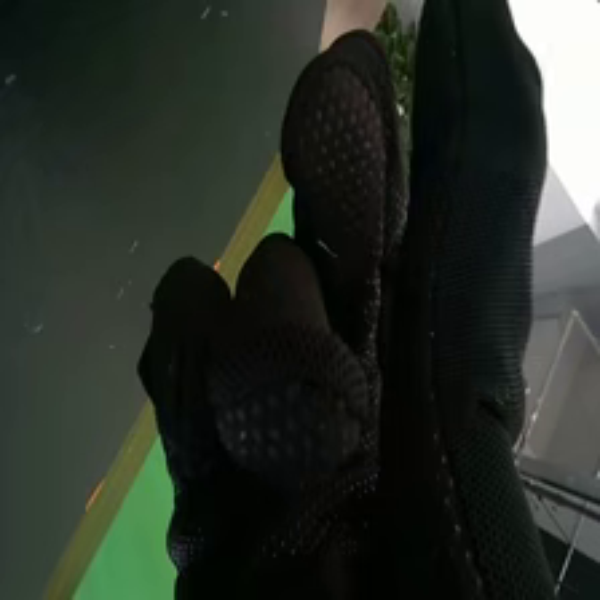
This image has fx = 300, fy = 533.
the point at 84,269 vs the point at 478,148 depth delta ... 7 cm
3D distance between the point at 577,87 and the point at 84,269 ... 366 cm
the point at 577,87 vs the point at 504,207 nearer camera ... the point at 504,207
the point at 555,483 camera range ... 269 cm
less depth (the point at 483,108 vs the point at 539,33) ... the point at 483,108
